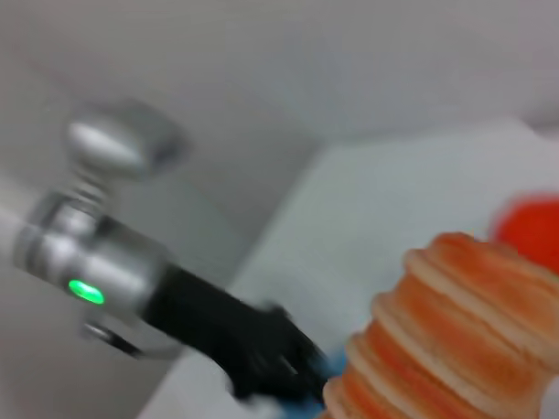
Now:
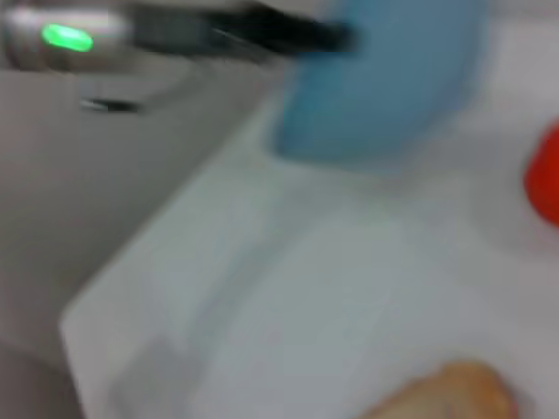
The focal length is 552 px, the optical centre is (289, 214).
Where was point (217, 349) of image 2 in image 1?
out of view
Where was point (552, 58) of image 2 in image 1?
[519, 183]
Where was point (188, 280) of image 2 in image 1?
[227, 412]
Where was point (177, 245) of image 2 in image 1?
[214, 380]
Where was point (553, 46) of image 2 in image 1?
[519, 174]
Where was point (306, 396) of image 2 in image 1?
out of view
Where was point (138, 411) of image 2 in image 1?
out of view
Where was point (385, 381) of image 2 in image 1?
out of view
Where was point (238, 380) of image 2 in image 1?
out of view
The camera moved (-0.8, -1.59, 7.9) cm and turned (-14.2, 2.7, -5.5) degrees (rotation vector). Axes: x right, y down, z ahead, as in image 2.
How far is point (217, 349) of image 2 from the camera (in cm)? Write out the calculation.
Same point in image 1: out of view, so can't triangulate
Estimated depth ≈ 49.6 cm
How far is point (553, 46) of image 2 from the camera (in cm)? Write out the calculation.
Same point in image 1: (519, 174)
Lens distortion: small
With the camera's turn undone = (519, 174) rotated by (14.2, -2.7, 5.5) degrees = (508, 56)
Shift in x = 508 - 553 = -45 px
Pixels from centre = 508 - 289 = 219 px
Depth = (focal length × move right - pixels from centre × move ahead) / shift = (552 × (-0.8) - 219 × 7.9) / (-45) = (-441.6 - 1730.1) / (-45) = -2171.7 / (-45) = 48.3 cm
